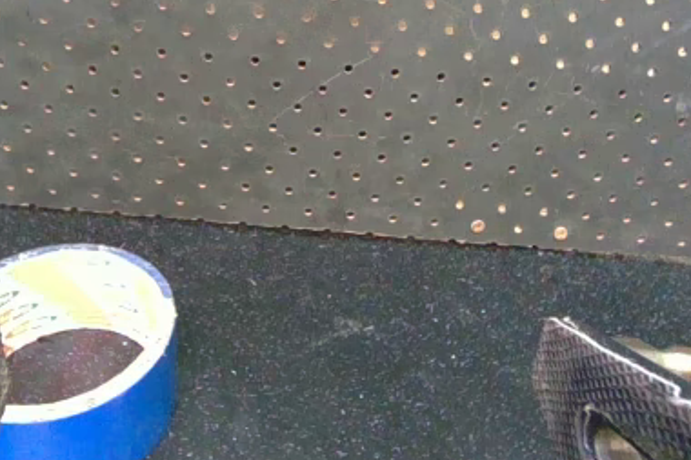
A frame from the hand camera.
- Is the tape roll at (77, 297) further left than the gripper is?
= Yes.
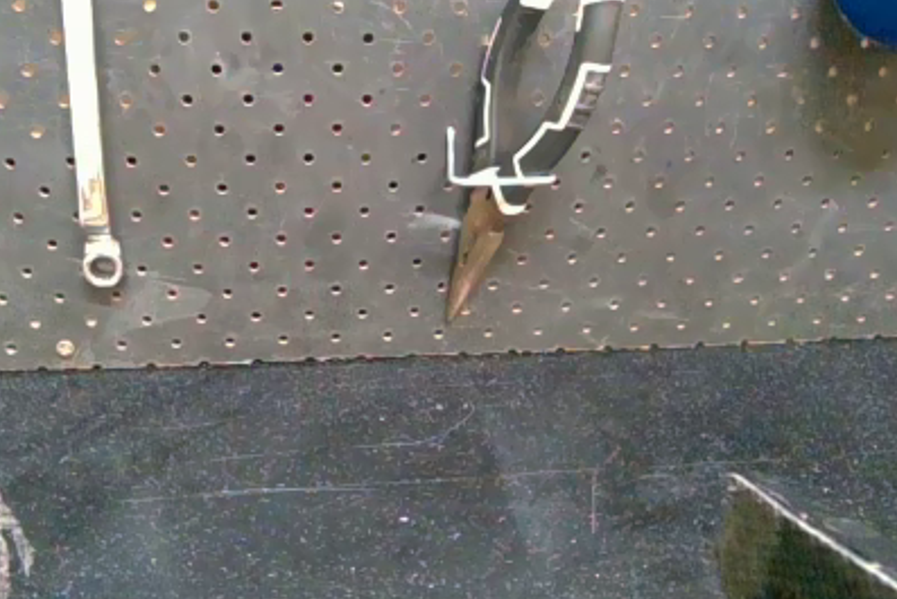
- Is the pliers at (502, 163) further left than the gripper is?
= No.
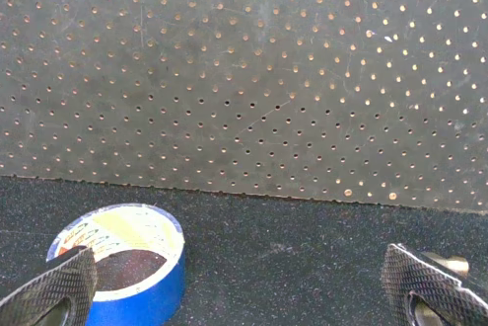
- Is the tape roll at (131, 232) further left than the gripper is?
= Yes.
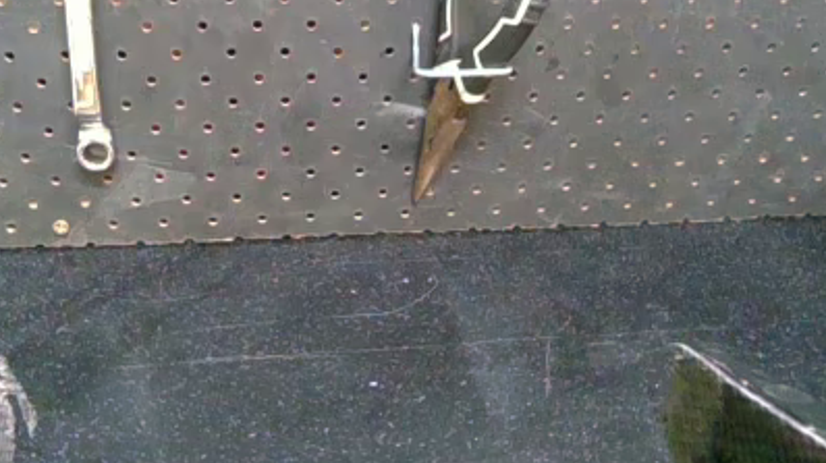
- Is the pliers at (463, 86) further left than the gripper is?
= No.
